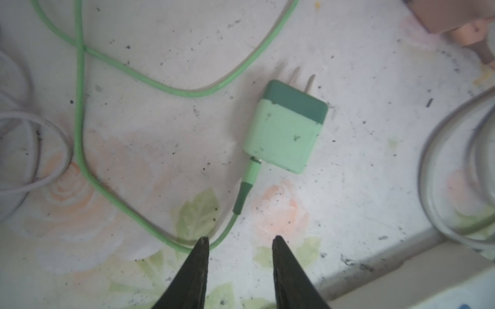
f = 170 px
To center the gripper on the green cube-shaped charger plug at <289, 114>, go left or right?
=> right
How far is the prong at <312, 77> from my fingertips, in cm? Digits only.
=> 11.9
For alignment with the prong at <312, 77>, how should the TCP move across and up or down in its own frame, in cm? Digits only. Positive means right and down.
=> 5.2, -7.4
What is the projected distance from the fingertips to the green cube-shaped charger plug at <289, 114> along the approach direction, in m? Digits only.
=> 0.040
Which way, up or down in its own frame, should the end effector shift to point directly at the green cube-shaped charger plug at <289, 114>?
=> up
